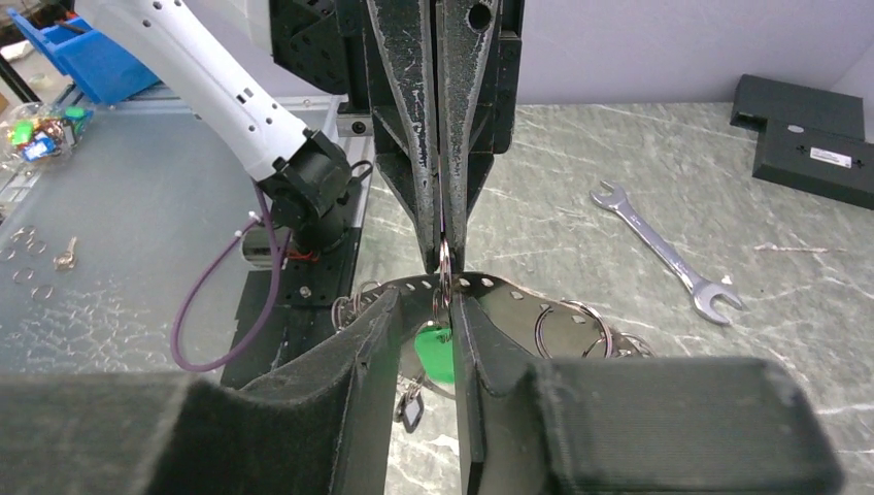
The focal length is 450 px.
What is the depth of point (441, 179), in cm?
13.9
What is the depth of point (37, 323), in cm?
51.6
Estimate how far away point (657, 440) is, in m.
0.030
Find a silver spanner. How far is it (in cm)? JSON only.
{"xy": [705, 289], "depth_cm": 49.7}
